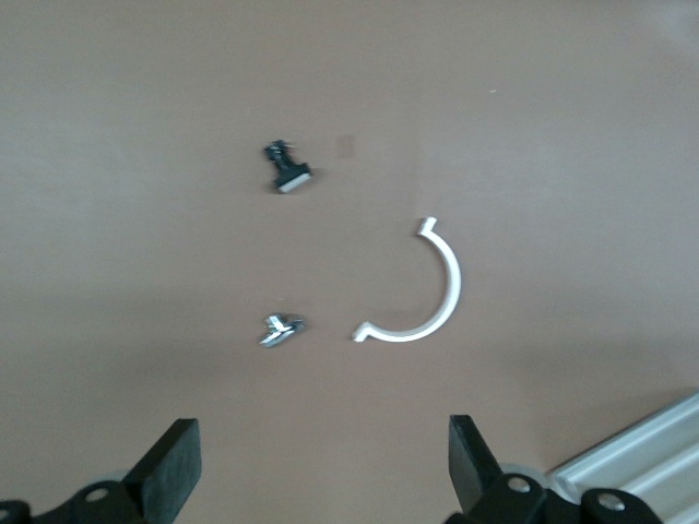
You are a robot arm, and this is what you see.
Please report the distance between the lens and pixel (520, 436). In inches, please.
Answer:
24.4 inches
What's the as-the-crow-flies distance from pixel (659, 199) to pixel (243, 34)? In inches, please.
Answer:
24.2 inches
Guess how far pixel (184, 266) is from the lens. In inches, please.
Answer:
22.1 inches
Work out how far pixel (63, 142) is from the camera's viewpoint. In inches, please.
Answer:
21.1 inches
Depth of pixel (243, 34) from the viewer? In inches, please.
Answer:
21.2 inches
